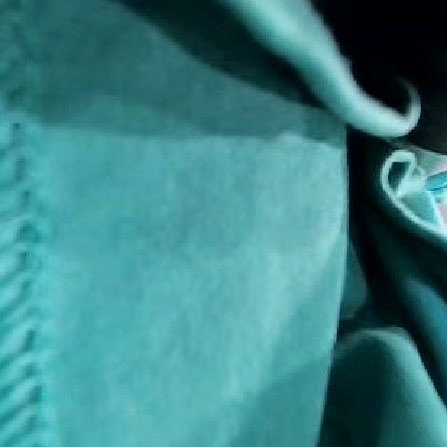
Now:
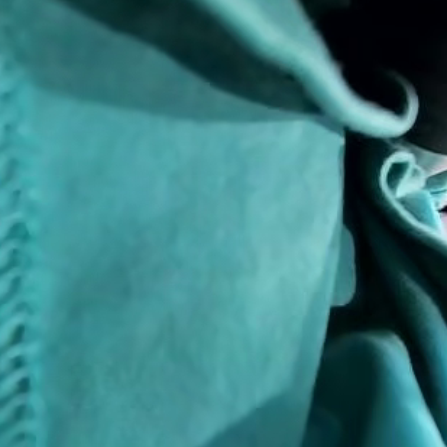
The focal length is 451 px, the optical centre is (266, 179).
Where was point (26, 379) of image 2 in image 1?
moved
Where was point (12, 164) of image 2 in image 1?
moved
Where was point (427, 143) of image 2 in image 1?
on the gripper
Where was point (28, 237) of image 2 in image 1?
moved
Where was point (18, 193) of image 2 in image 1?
moved
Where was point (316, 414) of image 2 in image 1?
on the gripper
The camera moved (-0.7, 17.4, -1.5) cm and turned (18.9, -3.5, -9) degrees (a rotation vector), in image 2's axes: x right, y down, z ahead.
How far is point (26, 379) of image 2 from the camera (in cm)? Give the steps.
Match in image 1: it moved, so can't triangulate
Estimated depth ≈ 5.3 cm
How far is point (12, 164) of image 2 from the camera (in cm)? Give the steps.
Match in image 1: it moved, so can't triangulate
Estimated depth ≈ 6.7 cm
